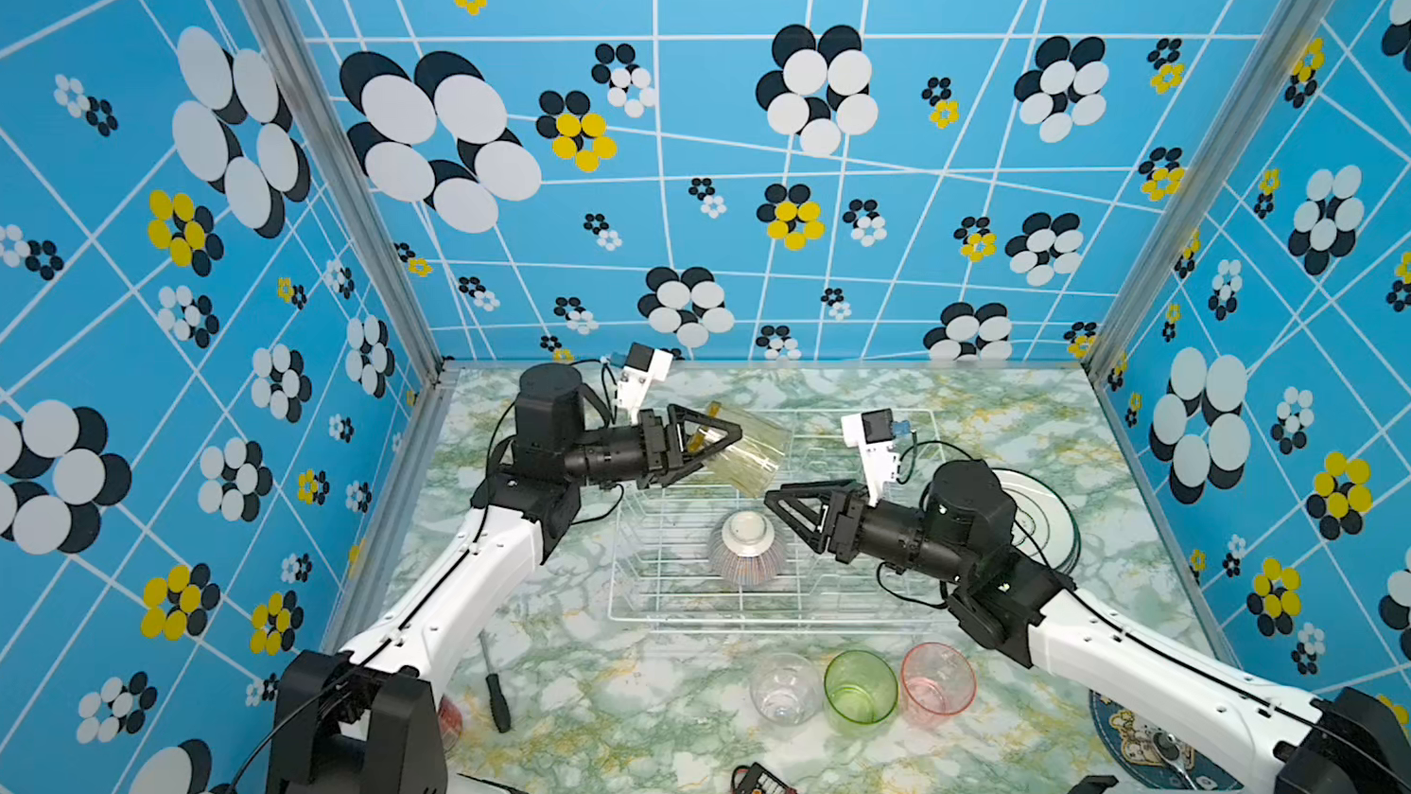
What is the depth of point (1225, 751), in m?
0.457
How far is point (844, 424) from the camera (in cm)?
67.5
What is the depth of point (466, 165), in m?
0.981
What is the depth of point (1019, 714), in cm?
85.2
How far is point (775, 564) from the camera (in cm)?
92.6
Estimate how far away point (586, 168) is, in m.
0.986
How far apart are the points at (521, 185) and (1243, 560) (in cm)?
111.7
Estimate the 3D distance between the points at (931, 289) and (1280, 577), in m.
0.612
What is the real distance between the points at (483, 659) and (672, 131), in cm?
74.5
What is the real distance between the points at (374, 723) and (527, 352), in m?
0.903
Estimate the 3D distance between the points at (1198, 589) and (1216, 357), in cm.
33.3
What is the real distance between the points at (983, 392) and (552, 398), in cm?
83.0
